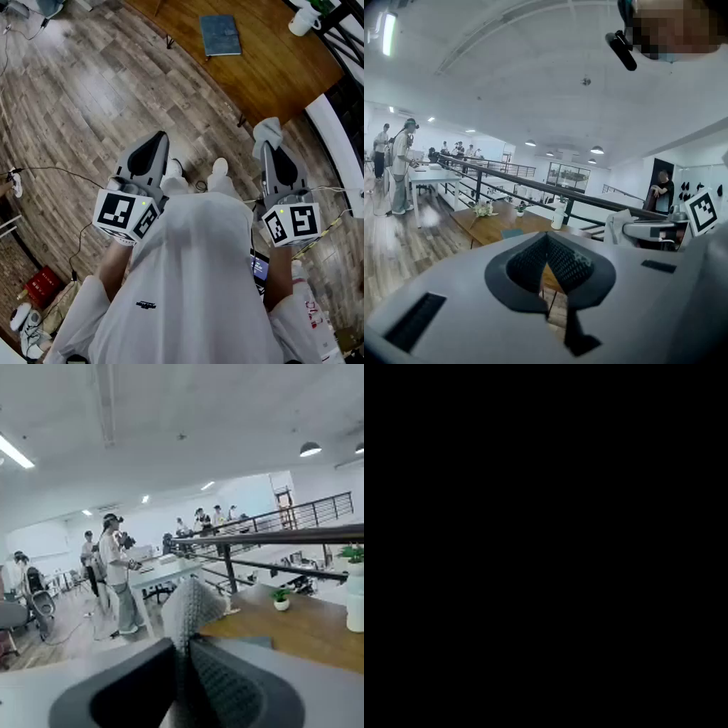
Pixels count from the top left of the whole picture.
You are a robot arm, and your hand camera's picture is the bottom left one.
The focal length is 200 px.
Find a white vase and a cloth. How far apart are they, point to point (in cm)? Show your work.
White vase: pixel (358, 598), depth: about 43.7 cm
Cloth: pixel (185, 598), depth: about 10.5 cm
Difference in the image plane: about 51.8 cm
Depth difference = 43.7 - 10.5 = 33.2 cm
Straight-line distance = sqrt(difference in the image plane^2 + depth difference^2) = sqrt(51.8^2 + 33.2^2) = 61.5 cm
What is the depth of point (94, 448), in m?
3.780
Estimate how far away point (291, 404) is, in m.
3.479
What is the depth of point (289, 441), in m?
4.345
